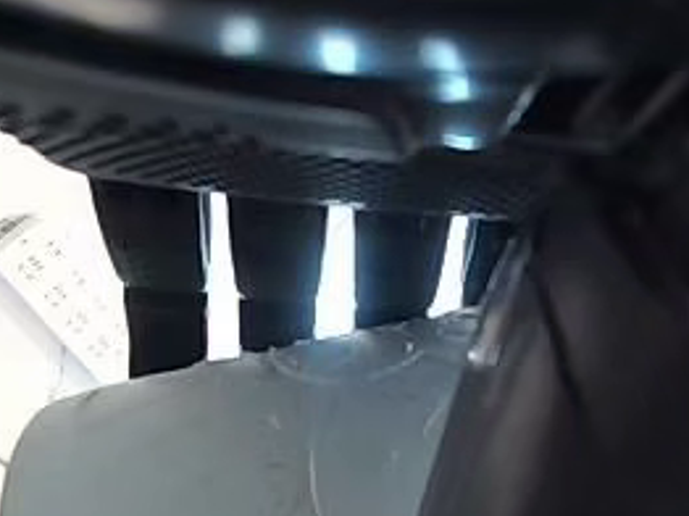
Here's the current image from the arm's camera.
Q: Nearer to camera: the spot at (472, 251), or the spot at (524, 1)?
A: the spot at (524, 1)
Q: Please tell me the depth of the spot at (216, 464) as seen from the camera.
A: 10.0 cm
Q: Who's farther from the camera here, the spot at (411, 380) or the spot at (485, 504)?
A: the spot at (411, 380)
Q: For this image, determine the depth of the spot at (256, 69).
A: 5.6 cm
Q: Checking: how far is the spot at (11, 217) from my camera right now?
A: 82.2 cm
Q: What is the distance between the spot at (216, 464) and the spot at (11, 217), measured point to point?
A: 78.6 cm
